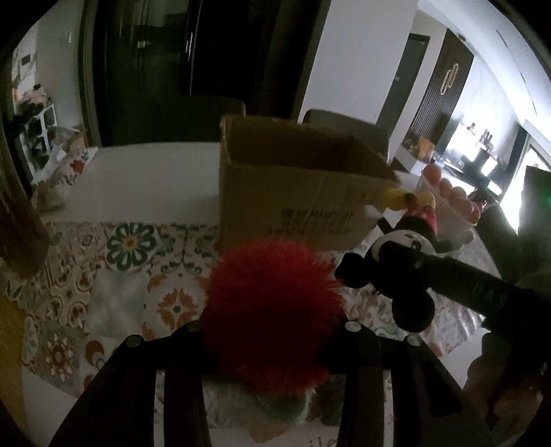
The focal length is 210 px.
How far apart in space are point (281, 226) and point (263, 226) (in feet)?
0.07

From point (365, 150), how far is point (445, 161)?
334.6 centimetres

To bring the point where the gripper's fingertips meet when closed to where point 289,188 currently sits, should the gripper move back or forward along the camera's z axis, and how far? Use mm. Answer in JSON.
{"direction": "forward", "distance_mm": 88}

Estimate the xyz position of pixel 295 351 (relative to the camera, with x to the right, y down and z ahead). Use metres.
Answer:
(0.010, 0.050, 0.081)

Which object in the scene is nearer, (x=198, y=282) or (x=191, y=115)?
(x=198, y=282)

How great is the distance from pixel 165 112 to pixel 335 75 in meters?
1.12

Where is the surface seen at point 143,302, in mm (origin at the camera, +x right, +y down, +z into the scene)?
(-169, 90, 229)

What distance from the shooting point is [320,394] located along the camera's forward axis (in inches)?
7.13

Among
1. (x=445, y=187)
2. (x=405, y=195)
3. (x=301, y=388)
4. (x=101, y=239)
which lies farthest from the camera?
(x=445, y=187)

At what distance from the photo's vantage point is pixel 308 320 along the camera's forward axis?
0.272 feet

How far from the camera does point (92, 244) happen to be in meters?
0.26

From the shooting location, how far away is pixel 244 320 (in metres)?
0.08

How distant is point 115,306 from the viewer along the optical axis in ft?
0.70

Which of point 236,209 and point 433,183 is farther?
point 433,183

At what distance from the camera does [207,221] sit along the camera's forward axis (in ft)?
1.11

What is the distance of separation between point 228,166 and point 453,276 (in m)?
0.19

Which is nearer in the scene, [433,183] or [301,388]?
[301,388]

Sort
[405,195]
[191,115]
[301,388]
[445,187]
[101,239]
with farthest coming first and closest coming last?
1. [445,187]
2. [191,115]
3. [101,239]
4. [405,195]
5. [301,388]

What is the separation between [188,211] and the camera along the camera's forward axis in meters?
0.34

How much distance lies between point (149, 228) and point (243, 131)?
21.6 centimetres

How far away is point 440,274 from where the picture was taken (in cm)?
8.5

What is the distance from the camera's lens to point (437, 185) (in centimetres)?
51.4

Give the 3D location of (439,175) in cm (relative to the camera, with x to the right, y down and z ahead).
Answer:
(53.4, -18.8, 50.4)

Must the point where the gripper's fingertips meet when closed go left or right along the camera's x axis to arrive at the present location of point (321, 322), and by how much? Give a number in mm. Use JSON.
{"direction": "right", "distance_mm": 21}

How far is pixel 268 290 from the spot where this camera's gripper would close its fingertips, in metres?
0.05

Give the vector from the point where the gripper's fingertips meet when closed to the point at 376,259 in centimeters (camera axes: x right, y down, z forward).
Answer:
(7.9, -1.6, 1.7)

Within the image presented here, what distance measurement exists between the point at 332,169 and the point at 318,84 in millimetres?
1088
